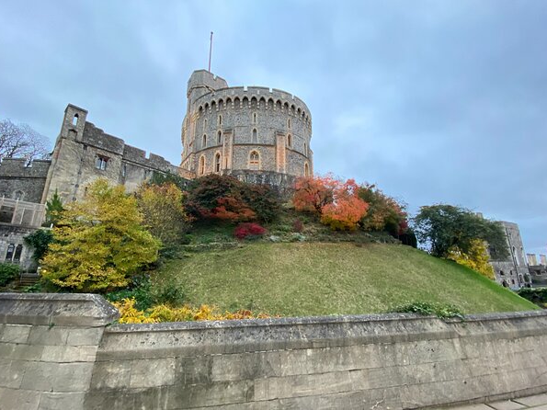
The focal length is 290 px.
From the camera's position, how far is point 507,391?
5376 mm

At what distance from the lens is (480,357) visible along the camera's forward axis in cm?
545

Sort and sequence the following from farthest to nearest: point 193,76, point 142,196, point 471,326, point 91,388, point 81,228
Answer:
point 193,76
point 142,196
point 81,228
point 471,326
point 91,388

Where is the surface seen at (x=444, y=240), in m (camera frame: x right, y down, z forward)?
(15.52, 3.21, 26.66)

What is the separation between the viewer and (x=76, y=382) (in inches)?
142

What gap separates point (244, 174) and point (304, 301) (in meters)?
18.4

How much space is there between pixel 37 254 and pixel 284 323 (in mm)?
20459

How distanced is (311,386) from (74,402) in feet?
10.2

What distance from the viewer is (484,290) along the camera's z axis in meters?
19.8

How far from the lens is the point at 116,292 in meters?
13.3

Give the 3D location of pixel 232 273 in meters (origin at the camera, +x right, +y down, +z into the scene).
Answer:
(-2.33, 3.83, 16.21)

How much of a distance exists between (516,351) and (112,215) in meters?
15.3

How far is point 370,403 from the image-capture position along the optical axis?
14.6 ft

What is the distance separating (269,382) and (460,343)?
3735mm

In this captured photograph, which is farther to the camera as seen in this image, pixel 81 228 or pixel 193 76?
pixel 193 76

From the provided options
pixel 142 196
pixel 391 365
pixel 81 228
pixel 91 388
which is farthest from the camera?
pixel 142 196

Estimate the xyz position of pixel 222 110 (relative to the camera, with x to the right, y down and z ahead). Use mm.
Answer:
(-7393, -13742, 42076)

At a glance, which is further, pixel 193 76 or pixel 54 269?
pixel 193 76

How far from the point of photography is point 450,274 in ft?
69.8

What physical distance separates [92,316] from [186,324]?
123cm

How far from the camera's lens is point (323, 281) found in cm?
1584

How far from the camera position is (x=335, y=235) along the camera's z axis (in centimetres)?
2343

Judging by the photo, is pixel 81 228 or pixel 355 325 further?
pixel 81 228
